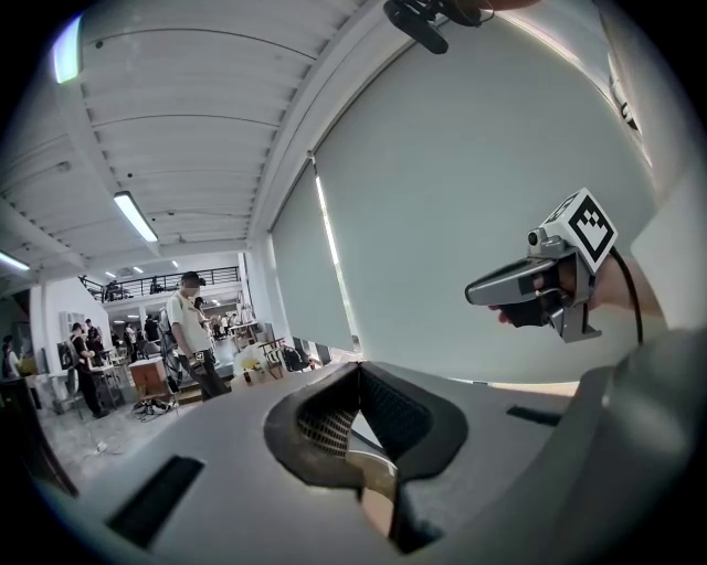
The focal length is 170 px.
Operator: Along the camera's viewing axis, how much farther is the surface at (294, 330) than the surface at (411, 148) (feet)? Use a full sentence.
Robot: From the camera, the surface at (294, 330) is more distant than the surface at (411, 148) by 5.4 feet.
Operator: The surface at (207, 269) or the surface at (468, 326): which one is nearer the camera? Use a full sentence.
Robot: Of the surface at (207, 269) and the surface at (468, 326), the shallower in depth is the surface at (468, 326).
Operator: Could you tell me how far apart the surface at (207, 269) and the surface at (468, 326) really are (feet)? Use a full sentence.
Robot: The estimated distance from the surface at (468, 326) to the surface at (207, 269) is 19.6 feet.
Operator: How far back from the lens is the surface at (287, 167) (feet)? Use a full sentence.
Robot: Looking through the camera, the surface at (287, 167) is about 5.1 feet away.
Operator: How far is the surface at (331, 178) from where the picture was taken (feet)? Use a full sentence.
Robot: From the lens, the surface at (331, 178) is about 4.1 feet away.
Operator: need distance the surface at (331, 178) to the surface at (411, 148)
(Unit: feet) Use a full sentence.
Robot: The surface at (331, 178) and the surface at (411, 148) sit about 2.4 feet from each other.
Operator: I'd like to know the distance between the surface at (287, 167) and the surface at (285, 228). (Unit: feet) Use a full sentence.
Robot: distance from the surface at (287, 167) to the surface at (285, 228) is roughly 2.7 feet
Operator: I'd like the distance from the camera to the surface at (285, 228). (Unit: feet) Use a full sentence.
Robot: In camera coordinates, the surface at (285, 228) has a depth of 6.9 feet.
